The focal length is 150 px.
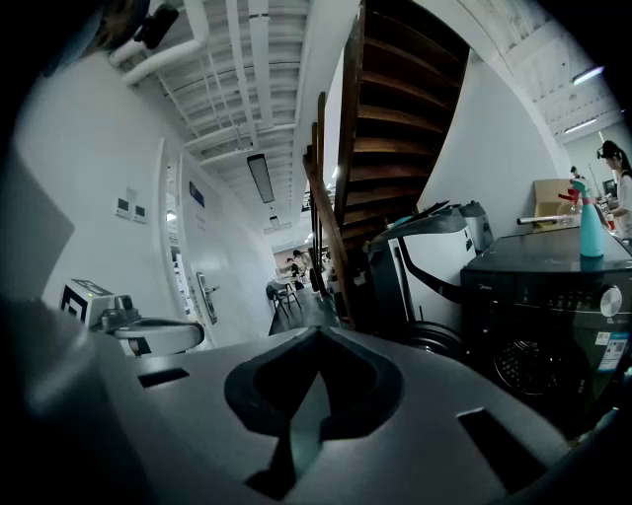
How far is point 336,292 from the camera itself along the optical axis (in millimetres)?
2042

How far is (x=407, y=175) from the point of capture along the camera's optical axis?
4.657 ft

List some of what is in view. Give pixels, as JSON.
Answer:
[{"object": "staircase", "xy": [380, 108]}]

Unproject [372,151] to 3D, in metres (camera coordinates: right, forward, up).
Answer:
(0.467, 1.103, 0.888)

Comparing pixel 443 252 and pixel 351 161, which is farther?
pixel 351 161

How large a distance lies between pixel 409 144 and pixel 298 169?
1.601m

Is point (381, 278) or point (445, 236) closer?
point (445, 236)

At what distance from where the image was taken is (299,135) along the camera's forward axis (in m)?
1.427

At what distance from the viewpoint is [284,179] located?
250.5 centimetres

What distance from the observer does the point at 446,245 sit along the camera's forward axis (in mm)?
617

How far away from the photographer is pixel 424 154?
1.249 meters

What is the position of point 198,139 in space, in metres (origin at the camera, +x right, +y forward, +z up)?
(-1.054, 0.904, 1.006)

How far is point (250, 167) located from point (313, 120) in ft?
2.835

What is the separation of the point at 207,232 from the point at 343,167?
1.311m

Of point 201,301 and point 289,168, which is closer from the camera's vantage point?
point 201,301

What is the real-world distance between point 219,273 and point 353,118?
1.601 meters

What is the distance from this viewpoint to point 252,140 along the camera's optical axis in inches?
46.05

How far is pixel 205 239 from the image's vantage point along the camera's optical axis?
3.411 ft
